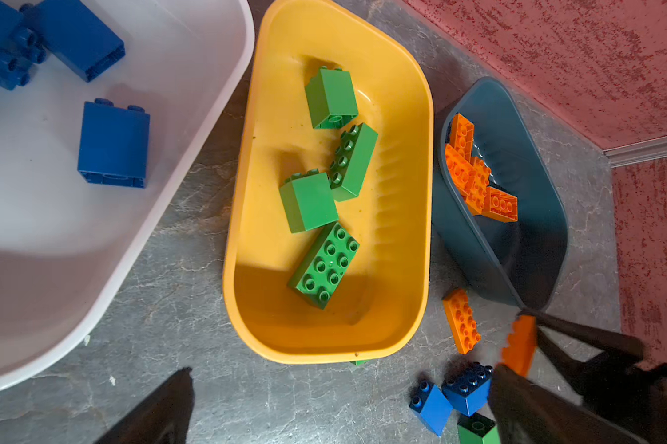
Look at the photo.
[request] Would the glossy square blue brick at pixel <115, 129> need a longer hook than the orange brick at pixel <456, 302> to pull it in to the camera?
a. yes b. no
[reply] b
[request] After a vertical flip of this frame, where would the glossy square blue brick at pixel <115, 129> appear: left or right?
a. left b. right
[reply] a
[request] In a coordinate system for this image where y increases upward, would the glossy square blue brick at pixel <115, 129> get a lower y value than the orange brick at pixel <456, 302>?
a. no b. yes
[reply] a
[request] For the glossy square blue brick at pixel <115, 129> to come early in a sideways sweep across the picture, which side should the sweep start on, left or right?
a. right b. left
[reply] b
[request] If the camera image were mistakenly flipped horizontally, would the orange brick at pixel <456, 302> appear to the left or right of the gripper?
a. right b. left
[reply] b
